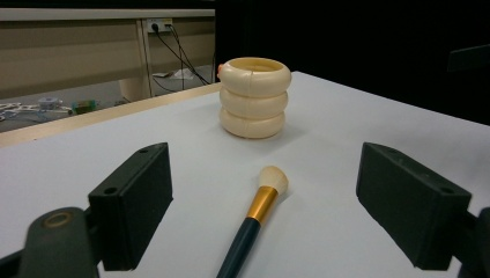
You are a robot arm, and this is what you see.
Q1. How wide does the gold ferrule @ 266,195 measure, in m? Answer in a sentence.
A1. For the gold ferrule @ 266,195, the width is 0.019 metres.

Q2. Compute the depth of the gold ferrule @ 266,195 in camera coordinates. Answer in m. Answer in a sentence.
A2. The gold ferrule @ 266,195 lies at roughly 0.251 metres from the camera.

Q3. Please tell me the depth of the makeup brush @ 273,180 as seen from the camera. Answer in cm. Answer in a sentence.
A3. In camera coordinates, the makeup brush @ 273,180 has a depth of 26.7 centimetres.

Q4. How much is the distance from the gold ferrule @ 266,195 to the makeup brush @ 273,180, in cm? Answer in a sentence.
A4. The gold ferrule @ 266,195 and the makeup brush @ 273,180 sit about 2.2 centimetres from each other.

